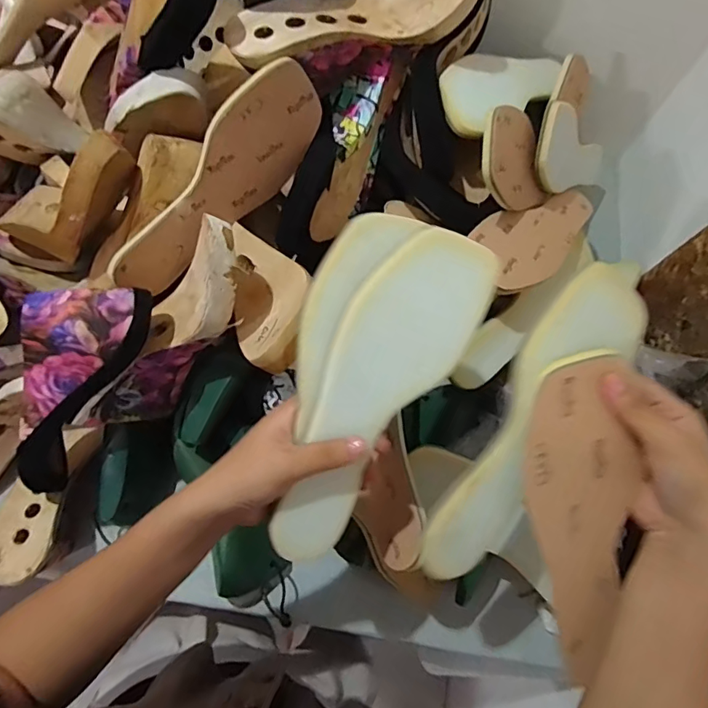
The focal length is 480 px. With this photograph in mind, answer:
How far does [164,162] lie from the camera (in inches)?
16.59

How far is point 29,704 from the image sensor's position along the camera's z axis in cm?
29.8

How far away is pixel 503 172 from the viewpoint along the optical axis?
454mm

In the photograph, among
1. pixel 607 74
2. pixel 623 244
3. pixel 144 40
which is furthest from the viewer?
pixel 623 244

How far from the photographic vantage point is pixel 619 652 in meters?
0.310

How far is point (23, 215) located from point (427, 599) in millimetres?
583

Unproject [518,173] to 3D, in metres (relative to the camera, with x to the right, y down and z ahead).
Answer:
(0.164, -0.179, 0.477)

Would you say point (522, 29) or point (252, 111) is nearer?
point (252, 111)

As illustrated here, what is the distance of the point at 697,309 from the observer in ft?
1.586

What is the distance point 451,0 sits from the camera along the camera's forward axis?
0.423 metres

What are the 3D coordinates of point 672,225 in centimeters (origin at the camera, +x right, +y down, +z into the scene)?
(37.5, -15.1, 56.6)

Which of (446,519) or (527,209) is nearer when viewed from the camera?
(446,519)

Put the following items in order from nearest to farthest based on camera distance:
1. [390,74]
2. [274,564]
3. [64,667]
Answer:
1. [64,667]
2. [390,74]
3. [274,564]

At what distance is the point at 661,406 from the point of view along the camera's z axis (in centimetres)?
32.3

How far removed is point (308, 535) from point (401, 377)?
0.406 ft

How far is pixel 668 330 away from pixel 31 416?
64.0 cm

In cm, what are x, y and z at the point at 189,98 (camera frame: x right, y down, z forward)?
(-14.3, -22.3, 41.9)

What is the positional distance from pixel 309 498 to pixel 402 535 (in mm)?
108

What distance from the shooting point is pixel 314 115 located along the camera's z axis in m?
0.432

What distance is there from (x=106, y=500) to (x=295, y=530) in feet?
0.850

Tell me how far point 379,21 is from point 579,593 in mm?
506

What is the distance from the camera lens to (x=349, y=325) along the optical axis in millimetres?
307
